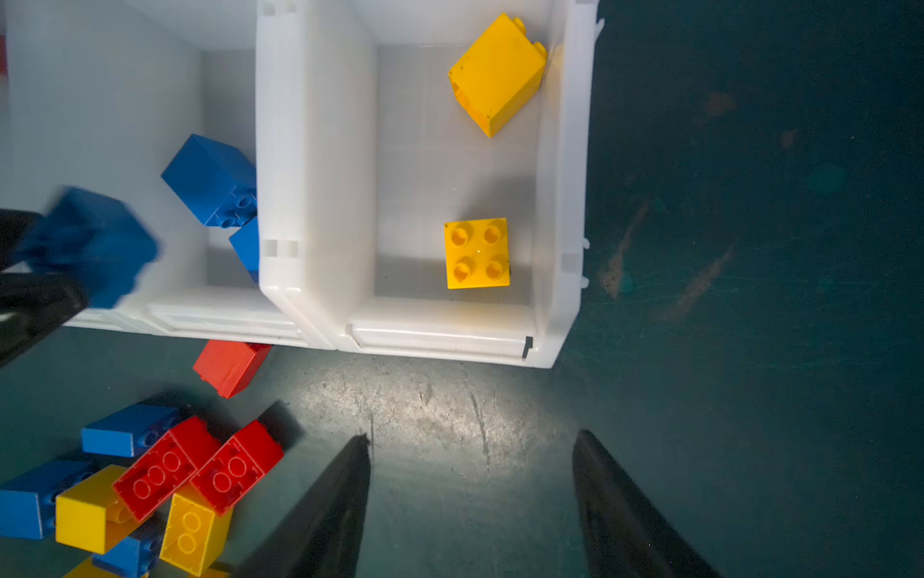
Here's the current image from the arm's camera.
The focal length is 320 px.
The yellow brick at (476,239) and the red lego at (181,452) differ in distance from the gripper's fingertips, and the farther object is the red lego.
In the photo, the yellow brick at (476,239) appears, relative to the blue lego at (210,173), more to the right.
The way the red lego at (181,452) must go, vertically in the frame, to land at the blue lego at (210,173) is up.
